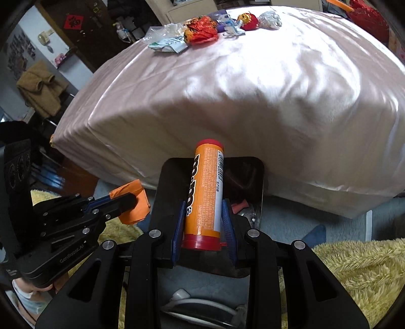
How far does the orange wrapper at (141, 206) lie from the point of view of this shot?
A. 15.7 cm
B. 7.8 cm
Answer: A. 15.7 cm
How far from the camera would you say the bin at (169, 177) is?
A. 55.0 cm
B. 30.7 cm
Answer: B. 30.7 cm
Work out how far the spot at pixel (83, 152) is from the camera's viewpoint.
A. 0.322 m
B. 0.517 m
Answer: A. 0.322 m
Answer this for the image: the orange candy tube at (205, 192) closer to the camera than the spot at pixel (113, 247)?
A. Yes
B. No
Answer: B. No
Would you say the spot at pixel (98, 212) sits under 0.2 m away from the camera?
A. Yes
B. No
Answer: A. Yes
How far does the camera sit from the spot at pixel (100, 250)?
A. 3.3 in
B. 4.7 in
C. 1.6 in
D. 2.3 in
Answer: D. 2.3 in
